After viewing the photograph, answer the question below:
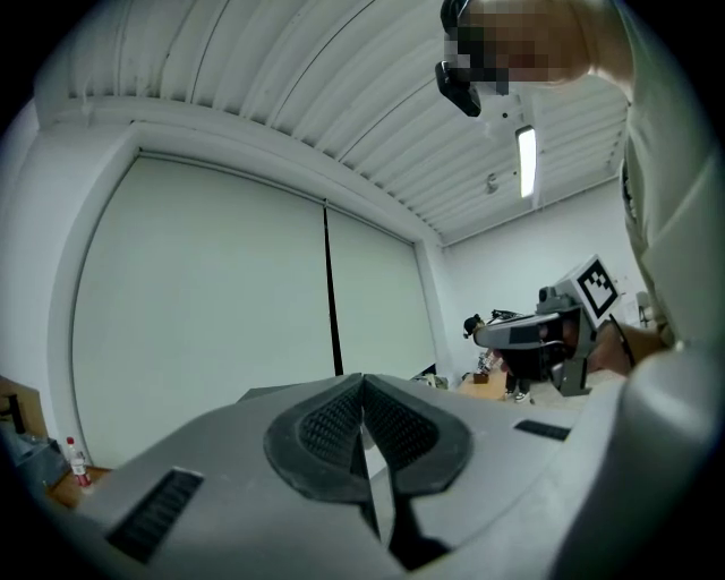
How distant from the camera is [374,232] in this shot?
2.161 metres

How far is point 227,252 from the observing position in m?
0.951

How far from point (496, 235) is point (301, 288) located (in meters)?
3.405

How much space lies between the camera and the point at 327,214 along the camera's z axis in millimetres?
1677

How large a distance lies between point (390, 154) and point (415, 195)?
806mm

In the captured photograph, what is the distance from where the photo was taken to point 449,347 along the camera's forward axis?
2366mm

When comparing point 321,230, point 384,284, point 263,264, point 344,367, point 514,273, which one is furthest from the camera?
point 514,273

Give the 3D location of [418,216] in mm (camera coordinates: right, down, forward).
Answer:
(953, -1242, 2703)

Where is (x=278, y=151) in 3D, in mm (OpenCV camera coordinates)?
(-721, -1190, 1141)

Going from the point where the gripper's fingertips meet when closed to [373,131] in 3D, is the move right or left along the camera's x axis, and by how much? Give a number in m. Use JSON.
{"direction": "right", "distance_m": 0.095}

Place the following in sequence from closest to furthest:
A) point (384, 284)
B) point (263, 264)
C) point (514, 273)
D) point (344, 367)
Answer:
1. point (263, 264)
2. point (344, 367)
3. point (384, 284)
4. point (514, 273)

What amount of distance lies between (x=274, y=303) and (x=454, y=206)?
2.924 m

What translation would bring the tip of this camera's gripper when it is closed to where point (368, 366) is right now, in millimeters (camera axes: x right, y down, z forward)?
(50, 652, 1384)

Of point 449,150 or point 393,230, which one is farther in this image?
point 393,230

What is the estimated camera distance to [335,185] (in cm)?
158.3

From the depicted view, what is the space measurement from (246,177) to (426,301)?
274.7 centimetres

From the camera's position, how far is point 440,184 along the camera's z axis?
202.0cm

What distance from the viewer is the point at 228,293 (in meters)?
0.905

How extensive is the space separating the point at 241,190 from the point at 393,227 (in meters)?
1.902

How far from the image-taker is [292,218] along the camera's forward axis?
1388 millimetres

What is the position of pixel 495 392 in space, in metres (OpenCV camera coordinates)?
(1.327, 1.026, 1.300)

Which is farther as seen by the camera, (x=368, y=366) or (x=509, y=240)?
(x=509, y=240)

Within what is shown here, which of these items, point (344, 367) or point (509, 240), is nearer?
point (344, 367)

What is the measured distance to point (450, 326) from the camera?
101.01 inches

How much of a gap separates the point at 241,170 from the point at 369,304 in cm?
172.4

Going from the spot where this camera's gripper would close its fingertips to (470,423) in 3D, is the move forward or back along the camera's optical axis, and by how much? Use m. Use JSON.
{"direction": "back", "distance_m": 0.060}

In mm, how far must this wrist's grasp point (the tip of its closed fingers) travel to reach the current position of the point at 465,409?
63
